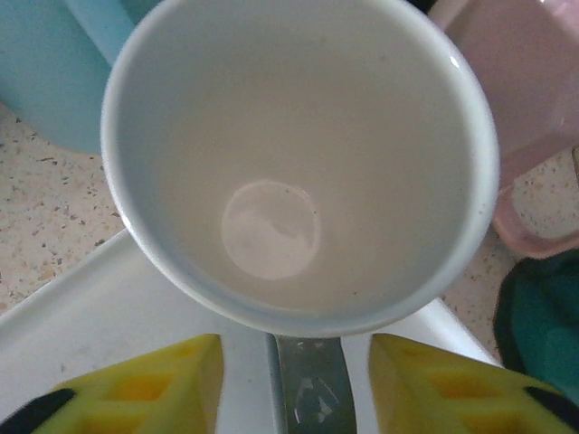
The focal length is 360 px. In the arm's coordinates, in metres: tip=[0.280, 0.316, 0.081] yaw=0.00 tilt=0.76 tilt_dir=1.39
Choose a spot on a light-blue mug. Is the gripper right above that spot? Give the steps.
Light-blue mug: at (54, 72)
Spot straight below the gripper: (270, 341)
Error right in the image ≈ -0.079 m
Error up in the image ≈ 0.088 m
Image right, in the arm's axes = (cos(yaw), sin(yaw)) = (cos(0.00), sin(0.00)) = (1.000, 0.000)
Image up, in the arm's axes = (-sin(yaw), cos(yaw)) = (0.000, 1.000)
Move = error right × image right + error up × image up = -0.079 × (1.000, 0.000) + 0.088 × (0.000, 1.000) = (-0.079, 0.088) m
Goal = tip + move = (0.280, 0.316) + (-0.079, 0.088) = (0.201, 0.404) m
Length of the move = √((-0.079)² + 0.088²) = 0.118 m
Lined up (within 0.02 m)? 0.118 ≥ 0.02, so no
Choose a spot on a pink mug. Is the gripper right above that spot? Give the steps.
Pink mug: at (525, 108)
Spot straight below the gripper: (270, 341)
Error right in the image ≈ 0.071 m
Error up in the image ≈ 0.071 m
Image right, in the arm's axes = (cos(yaw), sin(yaw)) = (cos(0.00), sin(0.00)) = (1.000, 0.000)
Image up, in the arm's axes = (-sin(yaw), cos(yaw)) = (0.000, 1.000)
Move = error right × image right + error up × image up = 0.071 × (1.000, 0.000) + 0.071 × (0.000, 1.000) = (0.071, 0.071) m
Goal = tip + move = (0.280, 0.316) + (0.071, 0.071) = (0.351, 0.387) m
Length of the move = √(0.071² + 0.071²) = 0.100 m
Lined up (within 0.02 m)? 0.100 ≥ 0.02, so no
